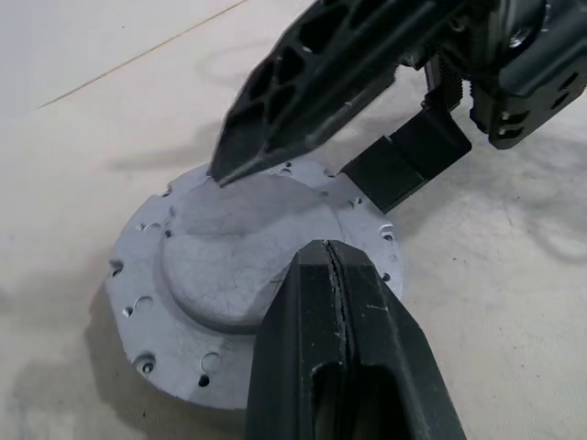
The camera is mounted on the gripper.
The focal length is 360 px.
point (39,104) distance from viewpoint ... 8.2 inches
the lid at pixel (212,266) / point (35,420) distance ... 2.8 inches
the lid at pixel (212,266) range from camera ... 4.0 inches
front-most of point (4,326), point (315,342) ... point (315,342)
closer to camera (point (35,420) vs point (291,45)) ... point (291,45)
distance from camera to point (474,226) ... 5.8 inches
